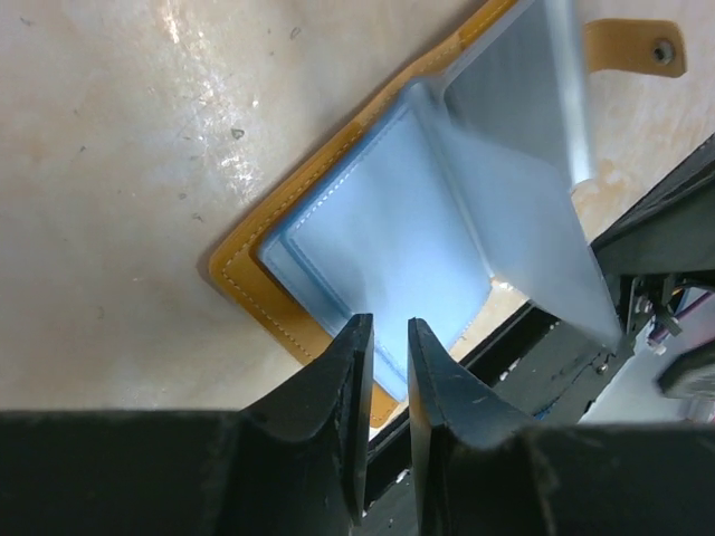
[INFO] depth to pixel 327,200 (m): 0.132
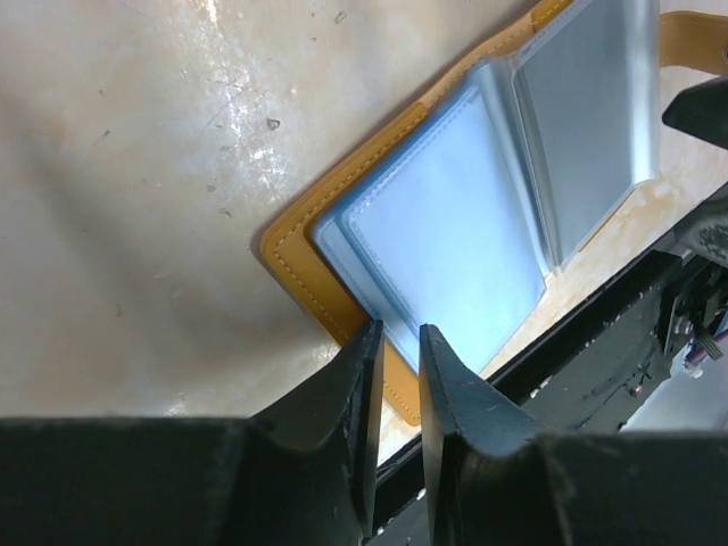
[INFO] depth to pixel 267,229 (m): 0.121
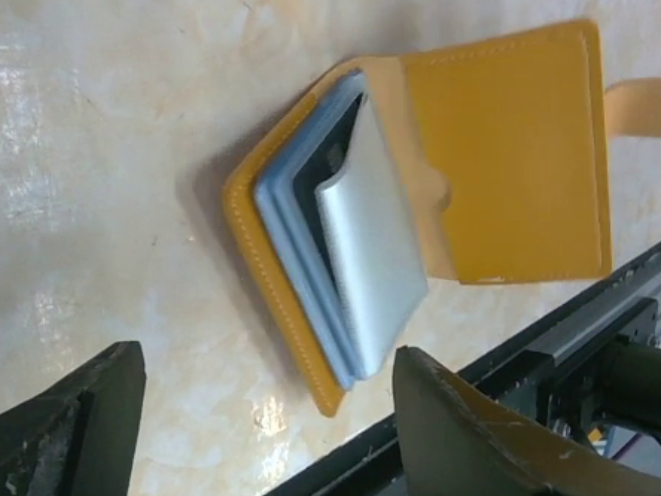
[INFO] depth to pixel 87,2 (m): 0.157
